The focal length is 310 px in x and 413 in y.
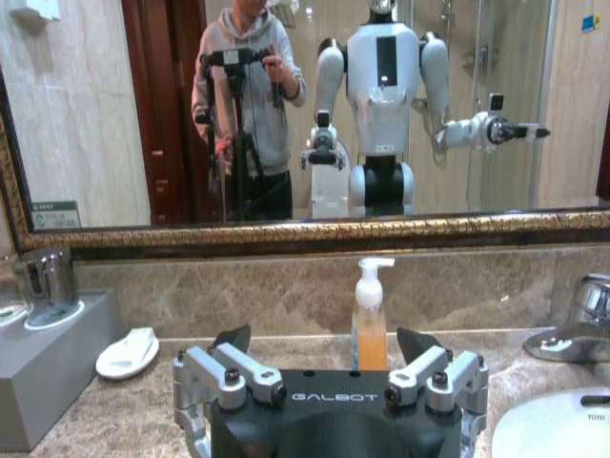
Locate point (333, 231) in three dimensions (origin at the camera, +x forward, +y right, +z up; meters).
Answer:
(0.467, 0.039, 0.002)

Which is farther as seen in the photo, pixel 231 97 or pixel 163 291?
pixel 231 97

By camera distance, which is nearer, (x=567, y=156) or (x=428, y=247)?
(x=428, y=247)

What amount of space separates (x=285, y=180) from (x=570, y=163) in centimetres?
148.8

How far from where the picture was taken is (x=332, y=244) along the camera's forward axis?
0.474 m

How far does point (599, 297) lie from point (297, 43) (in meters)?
2.166

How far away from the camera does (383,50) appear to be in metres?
0.933

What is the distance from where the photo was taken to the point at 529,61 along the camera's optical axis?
1806mm

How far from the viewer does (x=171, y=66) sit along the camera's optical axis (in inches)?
56.64

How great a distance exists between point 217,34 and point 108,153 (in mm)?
625

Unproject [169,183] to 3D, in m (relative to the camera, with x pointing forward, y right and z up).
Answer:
(1.508, -0.687, 0.183)

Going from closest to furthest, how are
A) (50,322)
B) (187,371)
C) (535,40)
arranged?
(187,371)
(50,322)
(535,40)

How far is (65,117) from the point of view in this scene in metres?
0.680

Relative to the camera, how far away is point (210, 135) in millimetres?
1252

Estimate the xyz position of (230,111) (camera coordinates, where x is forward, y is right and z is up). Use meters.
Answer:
(1.220, -0.311, 0.366)

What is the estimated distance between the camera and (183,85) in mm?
1491

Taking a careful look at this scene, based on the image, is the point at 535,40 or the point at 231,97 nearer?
the point at 231,97

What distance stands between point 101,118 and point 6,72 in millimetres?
216

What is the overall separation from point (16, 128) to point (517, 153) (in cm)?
231.5

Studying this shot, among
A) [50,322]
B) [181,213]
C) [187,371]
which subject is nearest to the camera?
[187,371]

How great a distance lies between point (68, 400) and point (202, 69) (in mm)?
1010

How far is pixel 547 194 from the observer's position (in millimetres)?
1692

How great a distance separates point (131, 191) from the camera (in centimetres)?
88.3
